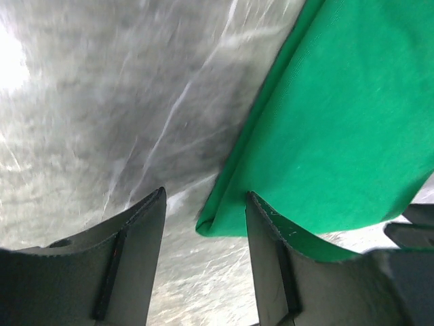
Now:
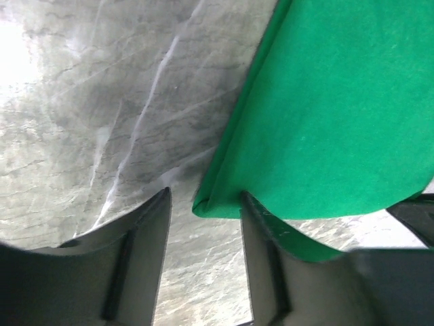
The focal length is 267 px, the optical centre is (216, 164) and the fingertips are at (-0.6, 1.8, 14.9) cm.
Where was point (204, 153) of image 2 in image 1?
[208, 179]
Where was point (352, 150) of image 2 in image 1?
[341, 175]
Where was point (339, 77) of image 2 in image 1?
[330, 116]
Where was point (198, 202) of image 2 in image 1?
[201, 221]
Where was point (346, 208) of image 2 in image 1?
[335, 225]
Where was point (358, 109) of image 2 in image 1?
[347, 141]
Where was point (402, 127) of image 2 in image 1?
[386, 153]
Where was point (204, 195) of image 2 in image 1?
[208, 214]
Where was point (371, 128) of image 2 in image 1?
[358, 156]
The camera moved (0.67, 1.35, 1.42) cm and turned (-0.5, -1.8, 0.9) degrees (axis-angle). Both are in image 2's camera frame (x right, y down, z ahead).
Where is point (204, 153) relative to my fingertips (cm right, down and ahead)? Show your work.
Same point in image 1: (208, 179)
Lens distortion: small
Corrected for the turn = (208, 179) rotated by (0.5, 1.8, -0.9) degrees = (217, 177)
Shift in y = 177 - 153 = 24 px
Pixels from centre = 177 - 164 = 13 px
Depth = (focal length * move down - pixels from centre * move ahead) / shift = (267 * 1.35 - 13 * 1.42) / 24 = (360.45 - 18.46) / 24 = 341.99 / 24 = 14.2 cm
Right of the camera = (x - centre x) * depth / focal length = (204 - 216) * 14.2 / 267 = -0.6 cm
Down from the camera = (y - centre y) * depth / focal length = (153 - 164) * 14.2 / 267 = -0.6 cm
From the fingertips = (right, down, depth) - fingertips = (-0.6, -0.6, 14.2) - (-0.6, 1.8, 14.9) = (0.0, -2.4, -0.7) cm
If I closed now, would that point be between the fingertips? no
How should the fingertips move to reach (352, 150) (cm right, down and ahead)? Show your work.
Same point in image 1: (341, 175)
Lens distortion: small
Corrected for the turn = (341, 175) rotated by (0.5, 1.8, -0.9) degrees = (351, 171)
Shift in y = 171 - 150 = 21 px
Pixels from centre = 171 - 164 = 7 px
Depth = (focal length * move down - pixels from centre * move ahead) / shift = (267 * 1.35 - 7 * 1.42) / 21 = (360.45 - 9.94) / 21 = 350.51 / 21 = 16.7 cm
Right of the camera ~ 8.7 cm
Down from the camera ~ -0.9 cm
From the fingertips = (right, down, depth) - fingertips = (8.7, -0.9, 16.7) - (-0.6, 1.8, 14.9) = (9.3, -2.7, 1.8) cm
If I closed now, would that point be between the fingertips? no
